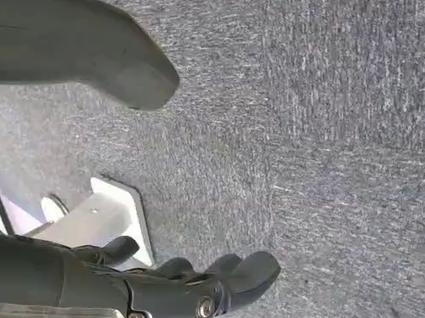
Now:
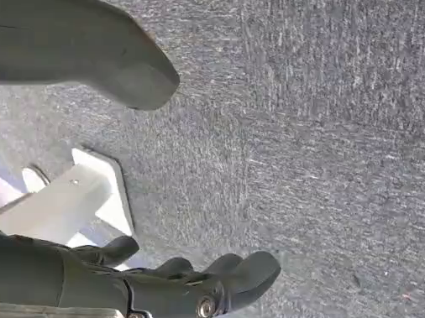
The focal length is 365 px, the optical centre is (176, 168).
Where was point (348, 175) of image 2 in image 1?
[382, 201]
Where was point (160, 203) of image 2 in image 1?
[180, 232]
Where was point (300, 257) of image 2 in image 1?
[331, 288]
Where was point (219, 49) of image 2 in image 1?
[240, 76]
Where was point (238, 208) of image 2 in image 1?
[263, 237]
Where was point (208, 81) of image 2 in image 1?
[230, 108]
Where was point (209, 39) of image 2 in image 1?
[230, 65]
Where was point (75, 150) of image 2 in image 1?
[94, 179]
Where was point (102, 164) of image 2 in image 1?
[122, 192]
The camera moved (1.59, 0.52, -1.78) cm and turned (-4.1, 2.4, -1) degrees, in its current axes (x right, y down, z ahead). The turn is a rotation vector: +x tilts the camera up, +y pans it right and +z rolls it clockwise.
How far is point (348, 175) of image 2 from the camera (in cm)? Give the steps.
In image 1: (382, 201)
Lens distortion: small
Without the rotation = (382, 201) rotated by (4.1, -2.4, 1) degrees = (361, 178)
Shift in x = 361 - 348 = 13 px
Pixels from centre = 361 - 176 = 185 px
Depth = (focal length * move right - pixels from centre * move ahead) / shift = (365 * 1.59 - 185 * (-1.78)) / 13 = (580.35 - (-329.3)) / 13 = 909.65 / 13 = 70.0 cm
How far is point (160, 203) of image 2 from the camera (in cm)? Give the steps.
In image 1: (180, 232)
Lens distortion: small
Without the rotation = (180, 232) rotated by (4.1, -2.4, 1) degrees = (164, 205)
Shift in x = 164 - 160 = 4 px, too small to triangulate
Depth by eye: about 122.2 cm
